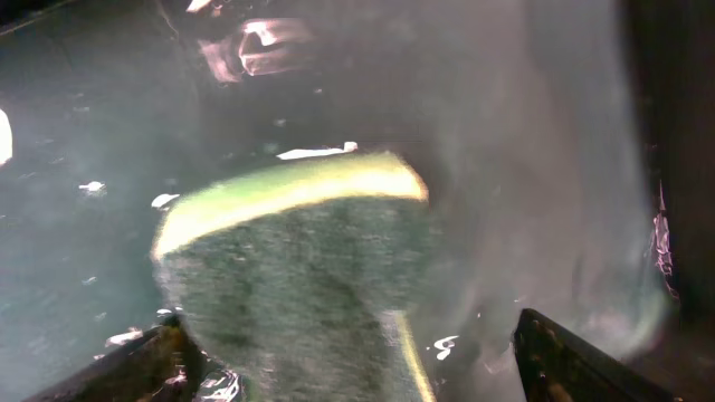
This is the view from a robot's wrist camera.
### In the end effector's frame, what displacement reaches the green sponge (millimetres)? Digits only. Use signs: + is right and up and forward.
(-14, 27, -2)

